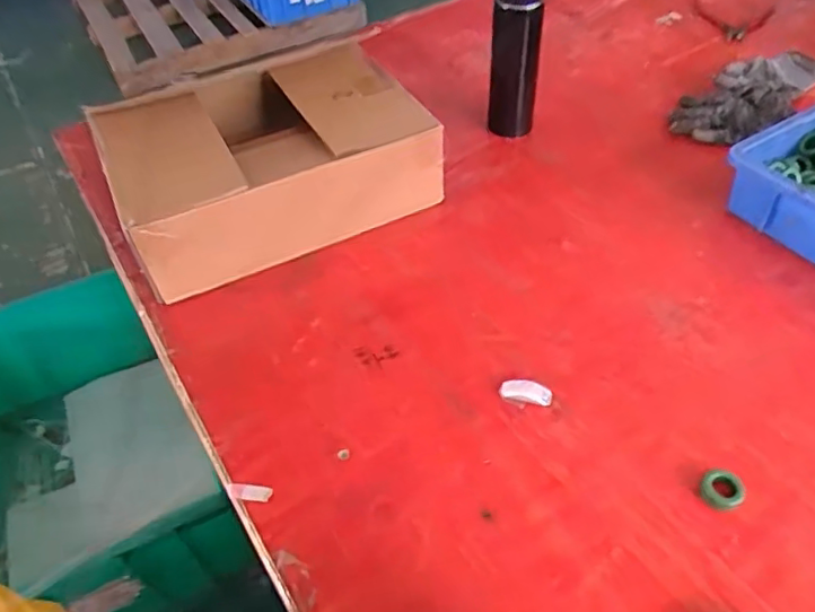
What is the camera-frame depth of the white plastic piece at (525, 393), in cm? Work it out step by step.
Edges: (499, 387), (552, 396)
Real size across the view ≈ 4.8 cm
Apparent size = √((552 - 499)² + (396 - 387)²) = 54 px
Focal length ≈ 650 px
Depth = focal length · real size / apparent size = 650 · 4.8 / 54 = 57.8 cm
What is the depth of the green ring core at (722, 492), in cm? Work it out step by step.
Edges: (698, 489), (745, 489)
Real size across the view ≈ 3.7 cm
Apparent size = 745 - 698 = 47 px
Depth = focal length · real size / apparent size = 650 · 3.7 / 47 = 51.2 cm
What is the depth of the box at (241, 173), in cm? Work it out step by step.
Edges: (121, 229), (441, 123)
Real size across the view ≈ 38.8 cm
Apparent size = √((441 - 121)² + (229 - 123)²) = 337 px
Depth = focal length · real size / apparent size = 650 · 38.8 / 337 = 74.8 cm
